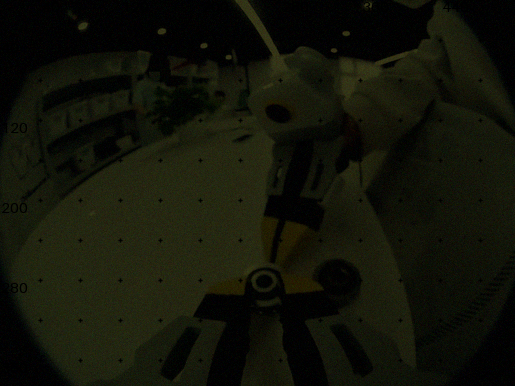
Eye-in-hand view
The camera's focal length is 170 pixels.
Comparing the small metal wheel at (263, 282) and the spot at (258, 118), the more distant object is the spot at (258, 118).
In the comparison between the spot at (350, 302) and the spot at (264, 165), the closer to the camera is the spot at (350, 302).
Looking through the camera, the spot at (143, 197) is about 30.1 cm away.
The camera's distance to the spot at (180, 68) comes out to 253.6 cm.
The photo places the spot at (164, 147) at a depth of 78.5 cm.
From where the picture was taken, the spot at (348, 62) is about 326.1 cm away.
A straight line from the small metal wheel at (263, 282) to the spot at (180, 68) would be 404.9 cm long.
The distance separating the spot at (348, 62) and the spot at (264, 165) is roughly 535.2 cm.
